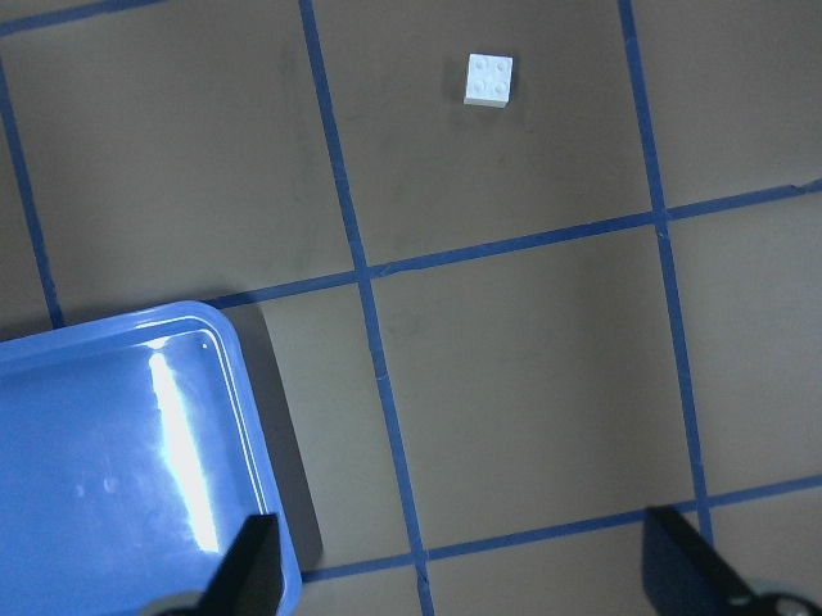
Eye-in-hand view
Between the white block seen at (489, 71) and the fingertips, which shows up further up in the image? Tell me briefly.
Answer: In the image, the white block seen at (489, 71) appears further up.
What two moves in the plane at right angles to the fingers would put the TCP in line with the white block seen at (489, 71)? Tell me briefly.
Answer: About 43mm to the right and 199mm up.
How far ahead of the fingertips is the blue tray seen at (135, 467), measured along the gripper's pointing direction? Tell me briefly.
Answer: 313mm ahead.
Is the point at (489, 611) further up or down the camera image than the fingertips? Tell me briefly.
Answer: In the camera image, the point at (489, 611) appears further down.
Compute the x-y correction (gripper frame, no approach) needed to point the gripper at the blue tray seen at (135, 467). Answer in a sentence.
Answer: It's 238mm to the left and 107mm down in the gripper's frame.
